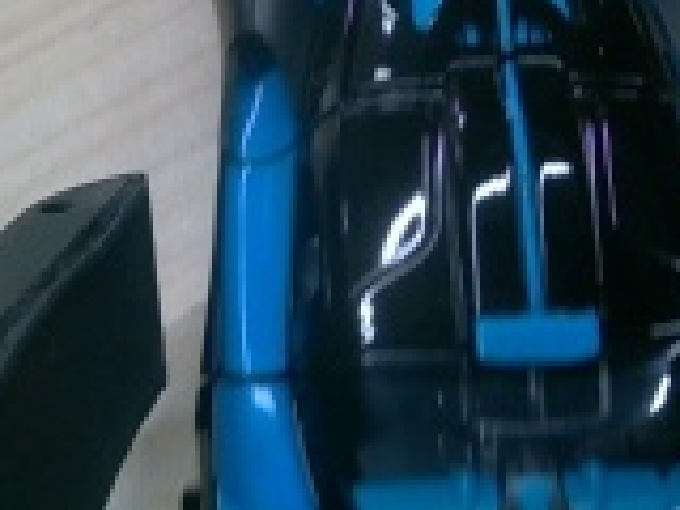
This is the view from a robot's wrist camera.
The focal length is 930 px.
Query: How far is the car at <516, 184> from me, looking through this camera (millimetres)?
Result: 82 millimetres
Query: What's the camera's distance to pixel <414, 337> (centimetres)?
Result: 8.1 centimetres
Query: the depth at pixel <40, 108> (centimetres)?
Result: 13.3 centimetres
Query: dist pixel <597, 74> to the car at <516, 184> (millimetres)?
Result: 14 millimetres
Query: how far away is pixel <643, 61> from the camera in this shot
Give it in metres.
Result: 0.086 metres
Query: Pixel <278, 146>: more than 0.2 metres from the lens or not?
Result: no
